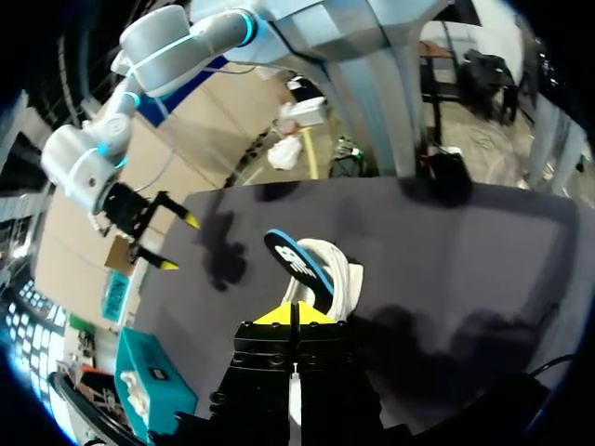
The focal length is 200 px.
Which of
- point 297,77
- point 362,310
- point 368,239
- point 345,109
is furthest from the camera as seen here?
point 297,77

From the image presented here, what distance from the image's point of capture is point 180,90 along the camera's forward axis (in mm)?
1185

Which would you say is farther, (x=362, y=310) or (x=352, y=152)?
(x=352, y=152)

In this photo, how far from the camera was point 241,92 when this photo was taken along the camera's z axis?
207.6 centimetres

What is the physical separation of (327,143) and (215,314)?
1.844m

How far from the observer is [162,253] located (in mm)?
772

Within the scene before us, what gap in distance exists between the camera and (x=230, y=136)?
2.198m

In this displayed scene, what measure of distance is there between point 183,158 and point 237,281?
192.4 cm

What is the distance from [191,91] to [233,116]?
920 mm

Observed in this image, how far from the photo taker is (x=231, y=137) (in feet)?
7.291

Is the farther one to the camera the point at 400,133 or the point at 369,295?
the point at 400,133

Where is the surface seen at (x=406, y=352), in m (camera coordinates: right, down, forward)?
(0.161, 0.181, 0.209)

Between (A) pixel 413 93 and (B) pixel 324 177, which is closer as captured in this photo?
(A) pixel 413 93

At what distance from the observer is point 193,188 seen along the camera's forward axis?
6.499 ft

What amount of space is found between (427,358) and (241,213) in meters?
0.568

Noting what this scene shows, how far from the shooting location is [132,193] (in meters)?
0.233

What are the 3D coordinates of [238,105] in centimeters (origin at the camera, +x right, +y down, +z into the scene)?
(-74.9, -159.6, 212.8)

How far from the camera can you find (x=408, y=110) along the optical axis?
485 millimetres

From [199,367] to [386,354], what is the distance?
0.437m

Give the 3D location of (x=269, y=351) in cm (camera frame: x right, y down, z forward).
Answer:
(-1.2, 5.4, 7.3)

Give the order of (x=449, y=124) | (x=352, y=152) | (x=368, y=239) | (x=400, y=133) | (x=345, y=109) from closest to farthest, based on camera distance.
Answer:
(x=368, y=239)
(x=400, y=133)
(x=345, y=109)
(x=352, y=152)
(x=449, y=124)

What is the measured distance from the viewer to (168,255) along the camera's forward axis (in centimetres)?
71.8

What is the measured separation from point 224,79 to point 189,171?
1.269 meters
